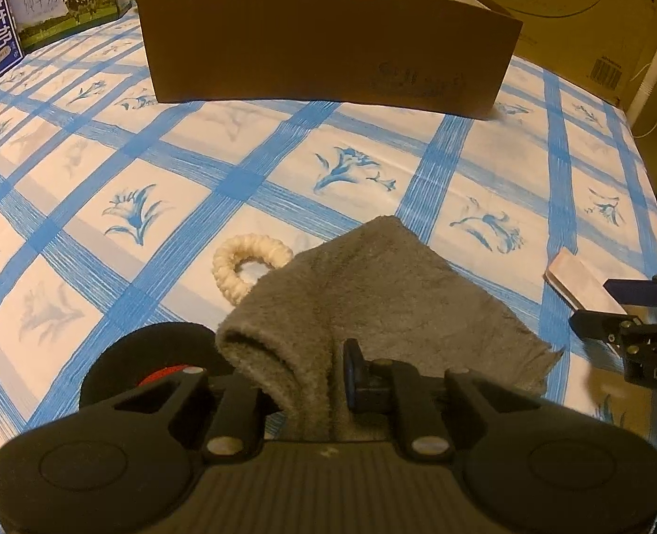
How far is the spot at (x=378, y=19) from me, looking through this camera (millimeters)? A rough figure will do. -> 233
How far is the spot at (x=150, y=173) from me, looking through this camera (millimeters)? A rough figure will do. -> 239
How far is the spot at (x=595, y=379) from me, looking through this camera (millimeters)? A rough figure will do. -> 168
